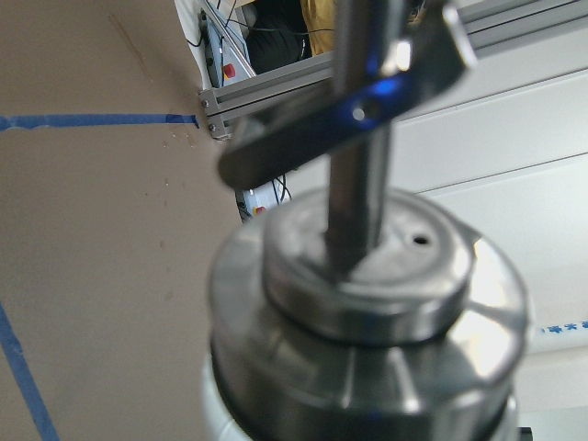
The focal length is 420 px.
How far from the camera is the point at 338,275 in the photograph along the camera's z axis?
0.106 metres

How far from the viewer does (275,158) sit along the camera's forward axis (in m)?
0.100

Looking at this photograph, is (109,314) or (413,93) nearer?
(413,93)

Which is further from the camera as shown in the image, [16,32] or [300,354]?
[16,32]

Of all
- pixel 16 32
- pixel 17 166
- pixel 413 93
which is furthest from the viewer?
pixel 16 32

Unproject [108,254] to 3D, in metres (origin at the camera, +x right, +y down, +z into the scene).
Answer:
(-0.151, 0.028, 0.344)

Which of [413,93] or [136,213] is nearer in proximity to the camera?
[413,93]

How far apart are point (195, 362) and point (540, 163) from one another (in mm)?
2357

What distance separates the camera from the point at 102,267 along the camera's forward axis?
1.094 feet

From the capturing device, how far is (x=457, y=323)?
0.354ft

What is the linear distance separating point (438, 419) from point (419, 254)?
0.130ft

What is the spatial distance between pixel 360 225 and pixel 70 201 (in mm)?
277

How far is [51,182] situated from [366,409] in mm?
292

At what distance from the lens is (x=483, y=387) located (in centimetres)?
9.9

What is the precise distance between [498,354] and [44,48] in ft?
1.216

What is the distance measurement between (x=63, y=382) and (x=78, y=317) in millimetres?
44

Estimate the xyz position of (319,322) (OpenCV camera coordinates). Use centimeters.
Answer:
(0.6, 2.5, 10.4)

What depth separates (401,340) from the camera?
0.333ft

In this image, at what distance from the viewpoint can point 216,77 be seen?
901mm

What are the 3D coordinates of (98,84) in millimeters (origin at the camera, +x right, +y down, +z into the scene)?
(-177, -122, 382)

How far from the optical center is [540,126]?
2230 millimetres

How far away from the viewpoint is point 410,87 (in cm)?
9.2

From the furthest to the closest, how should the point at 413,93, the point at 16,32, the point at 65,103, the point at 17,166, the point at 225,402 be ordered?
1. the point at 65,103
2. the point at 16,32
3. the point at 17,166
4. the point at 225,402
5. the point at 413,93
